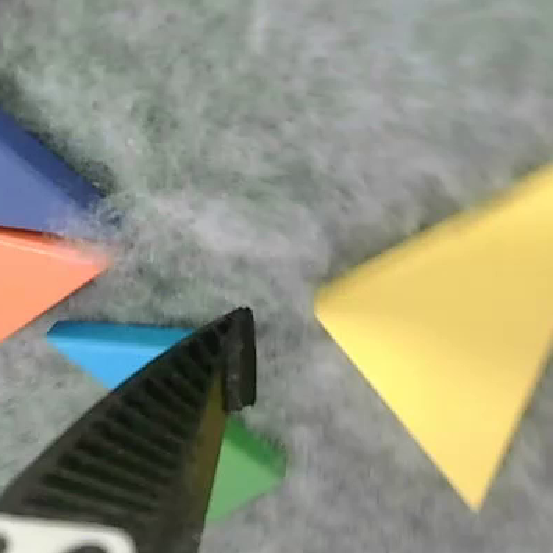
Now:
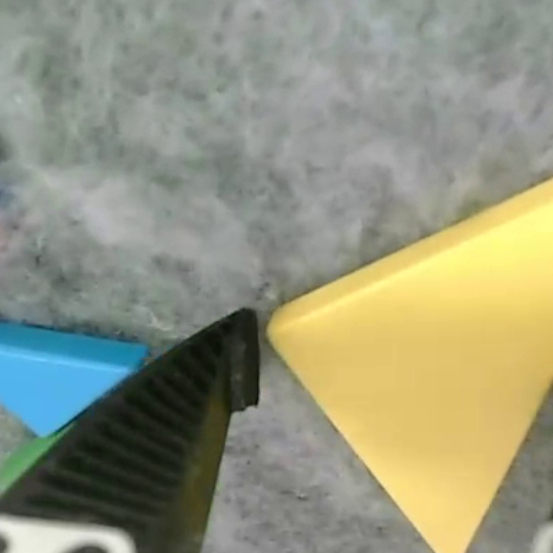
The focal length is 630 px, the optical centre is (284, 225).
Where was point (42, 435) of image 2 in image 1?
hidden
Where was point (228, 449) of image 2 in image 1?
[304, 419]
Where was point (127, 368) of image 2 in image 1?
hidden
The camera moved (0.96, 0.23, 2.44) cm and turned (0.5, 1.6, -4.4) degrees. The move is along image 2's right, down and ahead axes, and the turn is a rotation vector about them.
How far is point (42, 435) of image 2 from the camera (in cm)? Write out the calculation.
Same point in image 1: hidden, so can't triangulate
Depth ≈ 14.9 cm
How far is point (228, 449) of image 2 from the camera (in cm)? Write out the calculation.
Same point in image 1: (304, 419)
Lens distortion: small
Without the rotation = (304, 419) rotated by (-0.5, -1.6, 4.4) degrees = (271, 425)
Parallax in x = 271 - 228 = 43 px
Pixels from centre = 271 - 284 = -13 px
Depth = (focal length · move right - pixels from centre · move ahead) / parallax = (630 · 0.96 - (-13) · 2.44) / 43 = (604.8 - (-31.72)) / 43 = 636.52 / 43 = 14.8 cm
